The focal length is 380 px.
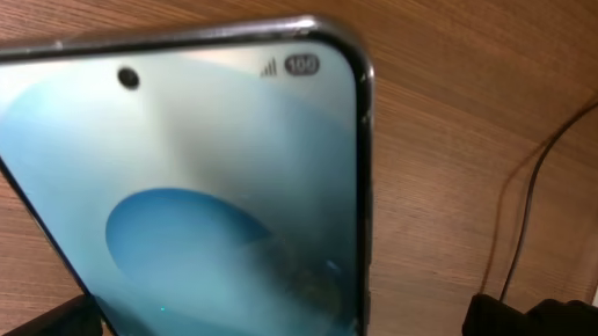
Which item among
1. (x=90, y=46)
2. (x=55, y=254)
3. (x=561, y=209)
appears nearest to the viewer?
(x=90, y=46)

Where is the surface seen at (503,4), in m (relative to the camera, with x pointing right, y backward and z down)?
(0.175, -0.330, -0.140)

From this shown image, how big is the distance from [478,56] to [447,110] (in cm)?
5.4

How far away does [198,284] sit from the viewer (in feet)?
0.27

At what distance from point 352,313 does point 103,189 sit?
0.189 feet

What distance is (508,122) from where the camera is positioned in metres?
0.35

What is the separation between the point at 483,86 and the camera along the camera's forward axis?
1.099 feet

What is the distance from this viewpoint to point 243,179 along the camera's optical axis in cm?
6.6

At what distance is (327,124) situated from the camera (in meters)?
0.06

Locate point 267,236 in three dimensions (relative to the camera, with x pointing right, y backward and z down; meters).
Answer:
(-0.006, -0.073, 0.013)

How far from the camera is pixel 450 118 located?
1.074ft

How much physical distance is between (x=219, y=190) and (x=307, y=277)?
0.087ft

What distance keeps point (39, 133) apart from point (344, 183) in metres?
0.05

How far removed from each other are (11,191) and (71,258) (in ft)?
0.63

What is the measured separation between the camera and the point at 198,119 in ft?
0.20

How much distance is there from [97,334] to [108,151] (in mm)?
55

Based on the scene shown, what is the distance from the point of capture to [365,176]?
6.4 centimetres

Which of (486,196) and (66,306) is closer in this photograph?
(66,306)

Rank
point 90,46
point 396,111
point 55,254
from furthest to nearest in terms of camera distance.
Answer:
point 396,111, point 55,254, point 90,46

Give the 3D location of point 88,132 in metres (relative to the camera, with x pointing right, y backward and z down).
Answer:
(-0.037, -0.064, -0.006)

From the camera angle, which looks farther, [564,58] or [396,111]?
[564,58]

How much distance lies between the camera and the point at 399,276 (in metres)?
0.33

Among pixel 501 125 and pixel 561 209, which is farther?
pixel 561 209
